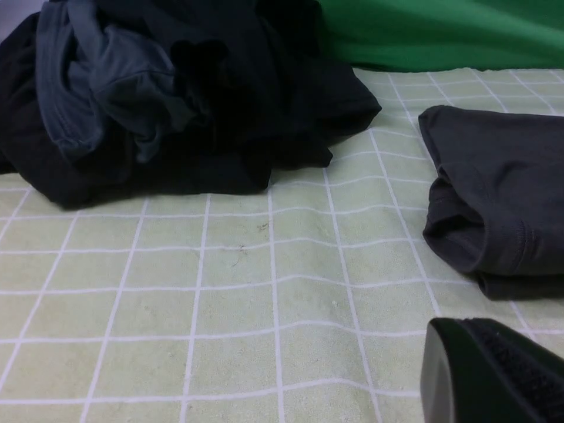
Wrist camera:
(1) What's the depth to the cloth at pixel (160, 126)?
1) 14.0 in 2) 30.2 in
Solution: 1
(2) Not the pixel distance, the real one: how far is the cloth at pixel (160, 126) from point (176, 228)?
1) 6.2 in 2) 2.9 in 3) 13.4 in
Solution: 2
(3) So how far away from us is point (439, 184) in this picture?
1) 28.1 in 2) 15.0 in
Solution: 2
(4) Which one is closer to the lens, point (176, 228) or point (274, 311), in this image?
1) point (176, 228) 2) point (274, 311)
Solution: 2
